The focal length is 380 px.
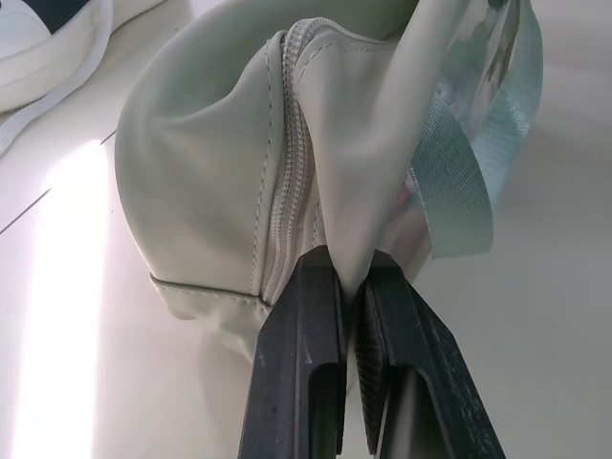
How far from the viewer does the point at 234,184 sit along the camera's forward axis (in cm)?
10.5

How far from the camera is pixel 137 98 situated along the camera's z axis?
0.365 ft

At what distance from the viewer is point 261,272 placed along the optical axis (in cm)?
11.6

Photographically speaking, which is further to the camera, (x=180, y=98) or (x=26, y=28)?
(x=26, y=28)

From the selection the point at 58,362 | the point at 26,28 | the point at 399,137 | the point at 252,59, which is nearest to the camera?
the point at 399,137

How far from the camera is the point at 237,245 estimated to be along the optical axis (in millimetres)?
114

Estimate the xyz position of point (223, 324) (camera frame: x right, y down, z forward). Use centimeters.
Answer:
(-3.0, 3.4, 13.7)

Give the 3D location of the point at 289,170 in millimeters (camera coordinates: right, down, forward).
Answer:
(-5, -16, 98)

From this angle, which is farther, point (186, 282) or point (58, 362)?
point (58, 362)

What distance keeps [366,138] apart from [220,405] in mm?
150

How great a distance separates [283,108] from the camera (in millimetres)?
94

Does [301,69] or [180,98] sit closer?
[301,69]

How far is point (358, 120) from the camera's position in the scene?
0.082m

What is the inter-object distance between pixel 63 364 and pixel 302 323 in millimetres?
186

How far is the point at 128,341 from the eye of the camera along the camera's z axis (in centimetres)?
19.8

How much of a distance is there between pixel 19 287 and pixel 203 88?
19.2cm

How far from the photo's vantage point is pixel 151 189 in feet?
0.371

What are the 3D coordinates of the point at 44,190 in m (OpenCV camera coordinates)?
(-0.182, -0.028, 0.262)

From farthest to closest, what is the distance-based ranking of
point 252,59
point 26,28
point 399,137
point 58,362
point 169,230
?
point 26,28 → point 58,362 → point 169,230 → point 252,59 → point 399,137

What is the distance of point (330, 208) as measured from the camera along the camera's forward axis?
7.9cm

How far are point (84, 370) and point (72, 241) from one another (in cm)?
8.6

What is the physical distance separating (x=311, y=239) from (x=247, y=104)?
0.039 meters

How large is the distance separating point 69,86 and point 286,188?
0.320 meters
